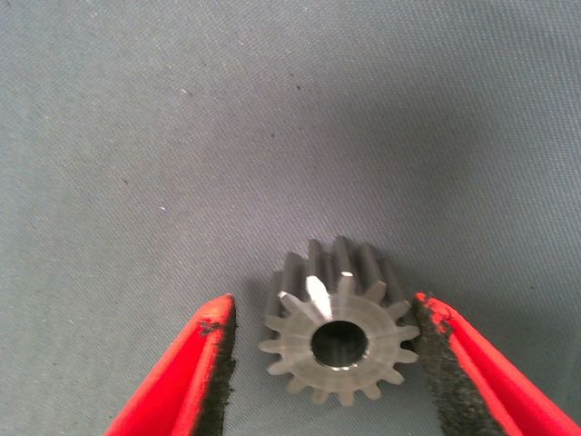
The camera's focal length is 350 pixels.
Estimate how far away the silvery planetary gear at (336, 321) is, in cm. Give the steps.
Actual span ≈ 3.7 cm
Endpoints: (267, 308), (416, 336)
Span in the image = sqrt((416 - 267)^2 + (336 - 308)^2) = 152 px
Distance = focal length * actual span / span in the image = 350 * 3.7 / 152 = 8.5 cm
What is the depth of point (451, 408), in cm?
7.3
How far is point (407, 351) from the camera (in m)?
0.087
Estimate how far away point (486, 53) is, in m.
0.090
